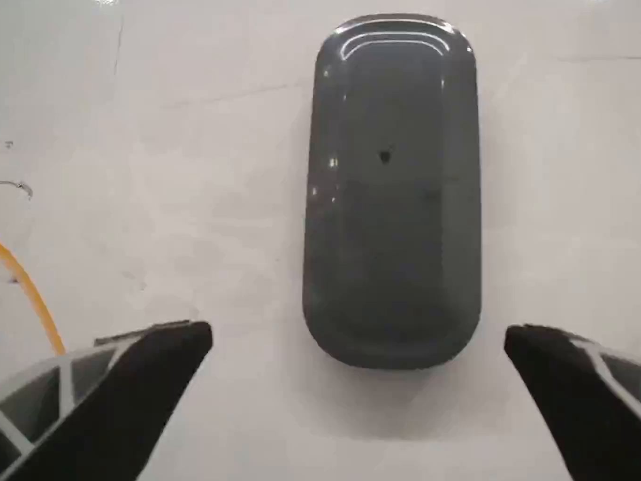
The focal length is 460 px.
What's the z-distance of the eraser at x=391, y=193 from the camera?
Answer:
about 15.0 cm
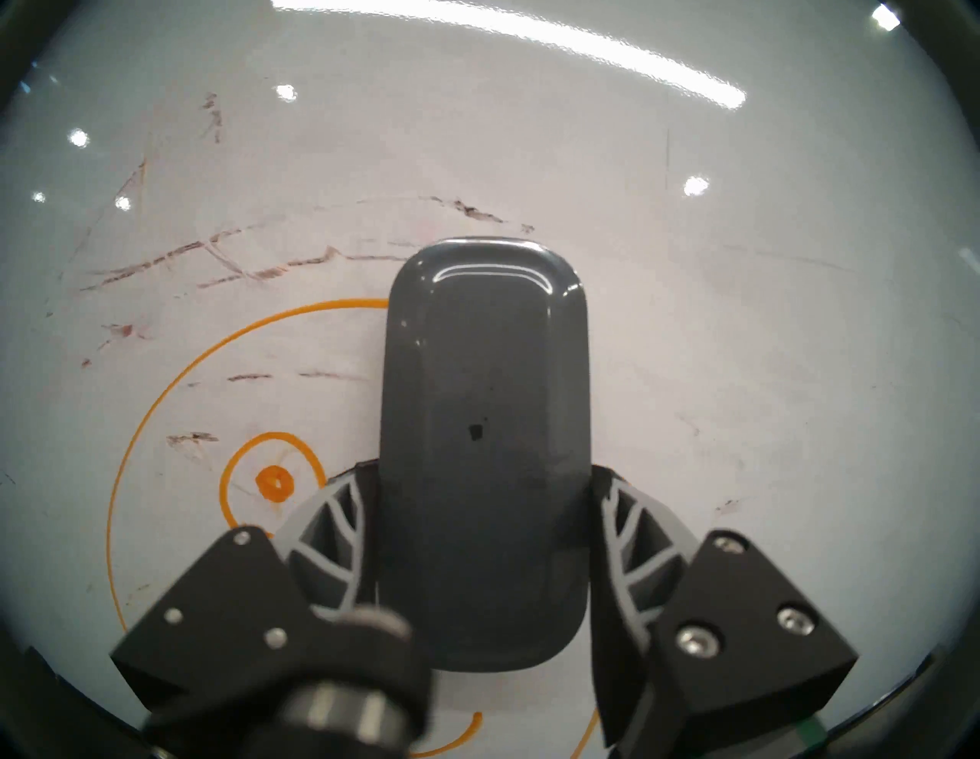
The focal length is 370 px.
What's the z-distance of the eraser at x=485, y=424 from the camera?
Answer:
about 10.2 cm
